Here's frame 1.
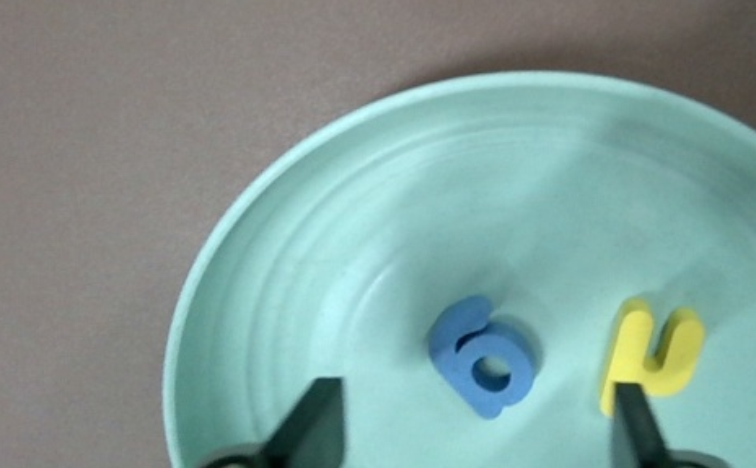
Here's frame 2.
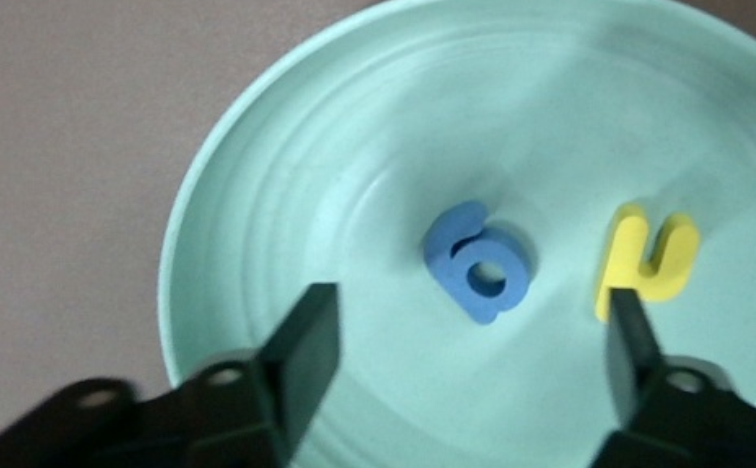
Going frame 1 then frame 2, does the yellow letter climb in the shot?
yes
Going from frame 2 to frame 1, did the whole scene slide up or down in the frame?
down
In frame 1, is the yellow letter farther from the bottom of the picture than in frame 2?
no
